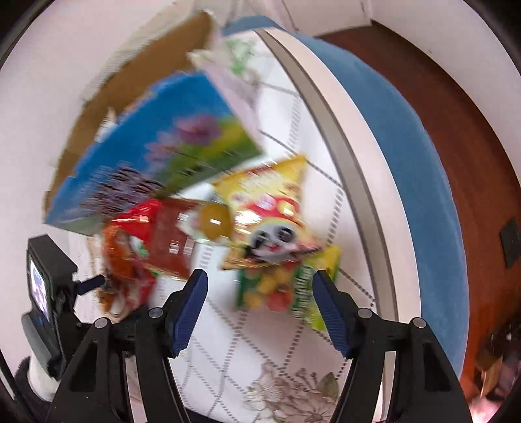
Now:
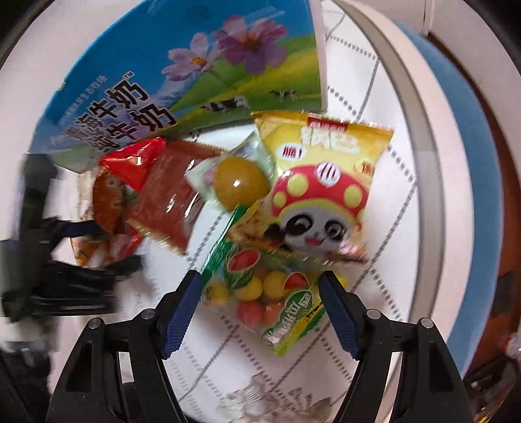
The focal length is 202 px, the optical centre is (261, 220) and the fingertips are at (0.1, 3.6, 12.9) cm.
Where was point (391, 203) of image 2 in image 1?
[326, 204]
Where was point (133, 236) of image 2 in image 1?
[147, 278]
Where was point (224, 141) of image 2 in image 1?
[202, 191]
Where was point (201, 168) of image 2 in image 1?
[189, 217]
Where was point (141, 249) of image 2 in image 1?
[157, 286]
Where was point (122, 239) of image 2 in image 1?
[138, 283]
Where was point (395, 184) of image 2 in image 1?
[324, 189]
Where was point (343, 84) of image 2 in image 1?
[273, 124]
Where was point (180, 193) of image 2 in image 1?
[178, 237]
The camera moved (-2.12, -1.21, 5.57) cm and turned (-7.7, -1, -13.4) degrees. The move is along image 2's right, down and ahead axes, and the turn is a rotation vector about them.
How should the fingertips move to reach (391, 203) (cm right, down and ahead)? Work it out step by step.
In image 1: (326, 204)
Lens distortion: too large to triangulate
Depth by eye ≈ 11.2 cm
Right of the camera ≈ 8.6 cm
Down from the camera ≈ -1.1 cm
From the fingertips = (right, down, depth) - fingertips = (8.6, -1.1, 11.2) - (0.1, 3.6, 12.9) = (8.5, -4.7, -1.7) cm
Would closing now pinch that exact spot? no
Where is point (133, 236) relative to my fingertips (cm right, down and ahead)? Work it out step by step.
In image 1: (147, 278)
Lens distortion: too large to triangulate
Depth by eye ≈ 19.5 cm
Right of the camera ≈ -14.6 cm
Down from the camera ≈ 1.9 cm
From the fingertips = (right, down, depth) - fingertips = (-14.6, 1.9, 19.5) - (0.1, 3.6, 12.9) = (-14.7, -1.7, 6.6) cm
Would closing now pinch that exact spot? no
